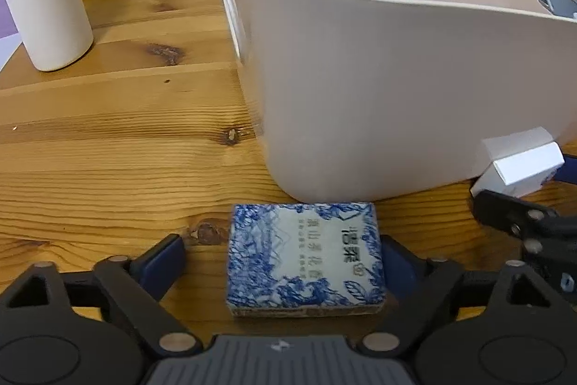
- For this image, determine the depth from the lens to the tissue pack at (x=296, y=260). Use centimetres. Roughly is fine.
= 13
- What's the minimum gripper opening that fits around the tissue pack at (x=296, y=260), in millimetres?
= 60
